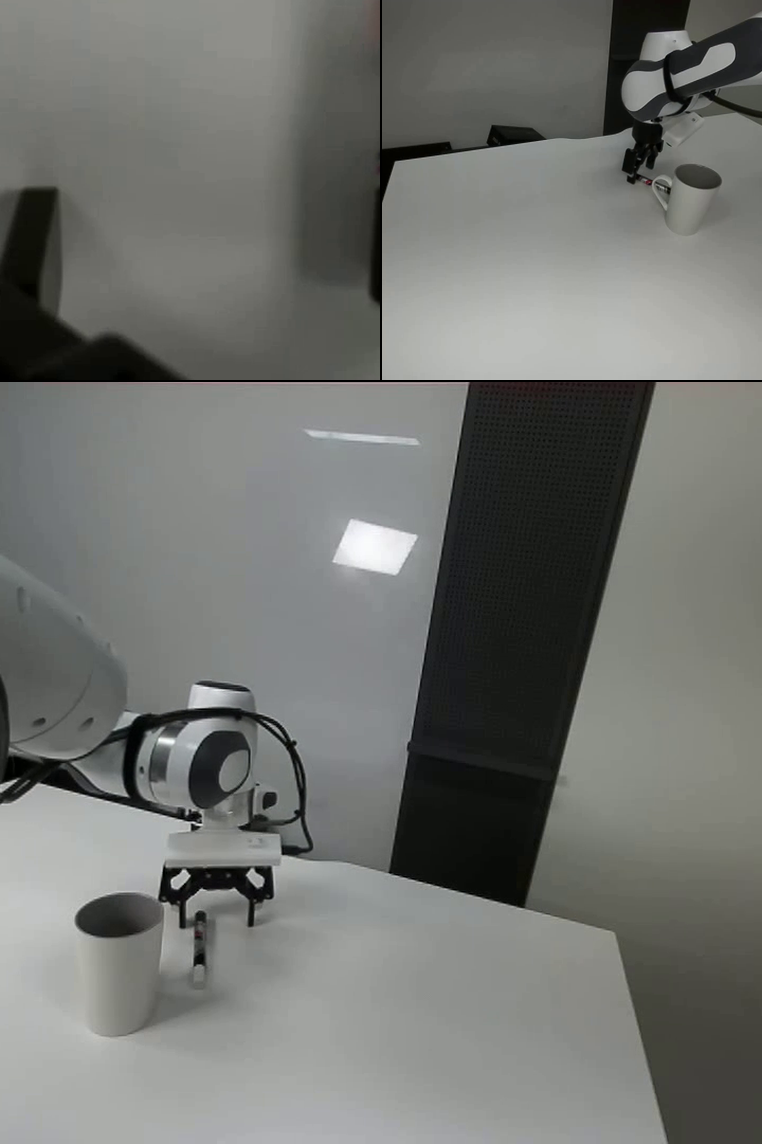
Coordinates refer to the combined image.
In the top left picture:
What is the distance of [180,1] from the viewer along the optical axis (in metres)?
0.14

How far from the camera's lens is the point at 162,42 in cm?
14.5

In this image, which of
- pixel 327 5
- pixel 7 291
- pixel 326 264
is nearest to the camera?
pixel 7 291

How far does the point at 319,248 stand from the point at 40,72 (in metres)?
0.06

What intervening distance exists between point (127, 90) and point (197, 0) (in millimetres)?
21

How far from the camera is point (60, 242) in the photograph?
15.8 centimetres

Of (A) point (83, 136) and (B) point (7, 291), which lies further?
(A) point (83, 136)

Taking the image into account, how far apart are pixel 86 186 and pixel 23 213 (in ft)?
0.05

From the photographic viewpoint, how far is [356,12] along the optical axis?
14.4 cm

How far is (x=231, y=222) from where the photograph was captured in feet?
0.53

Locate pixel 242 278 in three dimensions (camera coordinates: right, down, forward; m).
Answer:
(0.010, 0.017, 0.166)

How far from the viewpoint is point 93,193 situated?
157 mm

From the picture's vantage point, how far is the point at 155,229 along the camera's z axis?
6.32 inches

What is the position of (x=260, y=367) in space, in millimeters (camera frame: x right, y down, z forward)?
(14, 36, 175)

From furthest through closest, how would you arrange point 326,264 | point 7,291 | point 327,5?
point 326,264 → point 327,5 → point 7,291

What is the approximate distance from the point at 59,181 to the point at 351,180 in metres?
0.06

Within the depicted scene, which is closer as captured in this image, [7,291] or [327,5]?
[7,291]

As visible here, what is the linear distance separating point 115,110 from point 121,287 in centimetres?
3.7

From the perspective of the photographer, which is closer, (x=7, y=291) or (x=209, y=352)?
(x=7, y=291)

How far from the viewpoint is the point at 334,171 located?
0.16 meters

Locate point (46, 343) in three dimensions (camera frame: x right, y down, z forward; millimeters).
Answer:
(-18, 19, 105)

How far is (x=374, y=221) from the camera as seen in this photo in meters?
0.15
